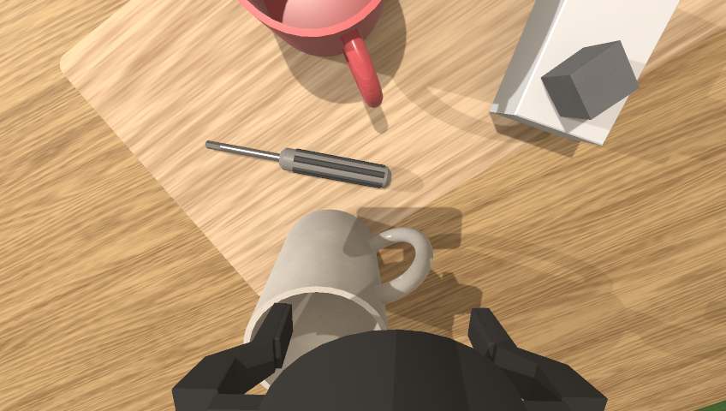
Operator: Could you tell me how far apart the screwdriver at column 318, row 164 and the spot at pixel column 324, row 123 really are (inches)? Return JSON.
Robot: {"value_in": 1.2}
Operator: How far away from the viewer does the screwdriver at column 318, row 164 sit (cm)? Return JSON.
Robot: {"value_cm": 22.0}
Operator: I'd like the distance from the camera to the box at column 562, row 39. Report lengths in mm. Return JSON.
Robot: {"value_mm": 181}
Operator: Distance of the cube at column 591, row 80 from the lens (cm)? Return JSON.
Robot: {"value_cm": 16.3}
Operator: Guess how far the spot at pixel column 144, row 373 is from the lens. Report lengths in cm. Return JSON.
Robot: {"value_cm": 29.1}
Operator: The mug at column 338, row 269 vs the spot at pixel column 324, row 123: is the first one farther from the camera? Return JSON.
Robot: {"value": false}
